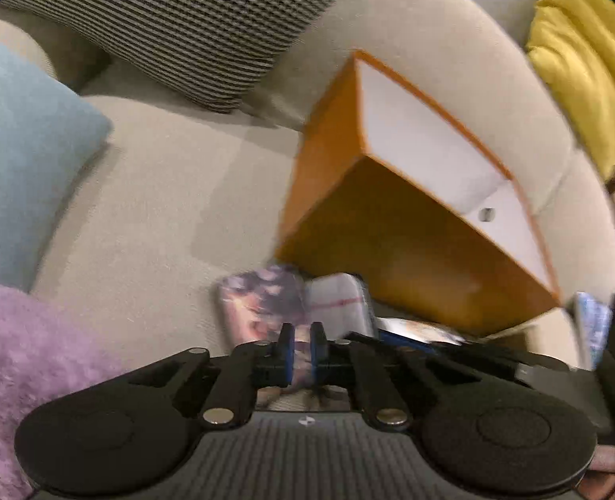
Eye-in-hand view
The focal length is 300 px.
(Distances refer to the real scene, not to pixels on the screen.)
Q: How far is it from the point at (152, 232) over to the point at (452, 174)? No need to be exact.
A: 371 mm
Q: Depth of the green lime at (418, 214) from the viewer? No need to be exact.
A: I can't spot any green lime.
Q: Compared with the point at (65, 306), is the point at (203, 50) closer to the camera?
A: no
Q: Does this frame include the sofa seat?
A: yes
